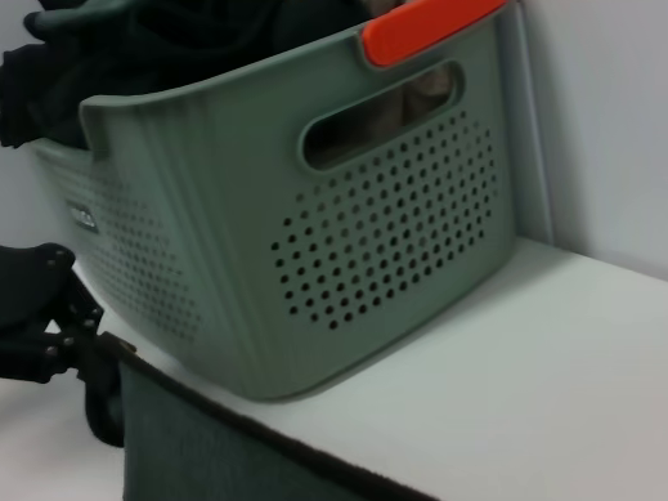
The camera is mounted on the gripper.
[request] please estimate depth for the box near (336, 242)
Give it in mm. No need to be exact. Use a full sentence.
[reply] The box near (336, 242) lies at roughly 449 mm from the camera.
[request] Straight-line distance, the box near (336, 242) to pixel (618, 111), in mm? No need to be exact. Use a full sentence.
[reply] From the box near (336, 242) to pixel (618, 111) it is 188 mm.
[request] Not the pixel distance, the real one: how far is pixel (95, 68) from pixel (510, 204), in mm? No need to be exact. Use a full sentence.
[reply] Pixel (95, 68) and pixel (510, 204) sit about 293 mm from each other.
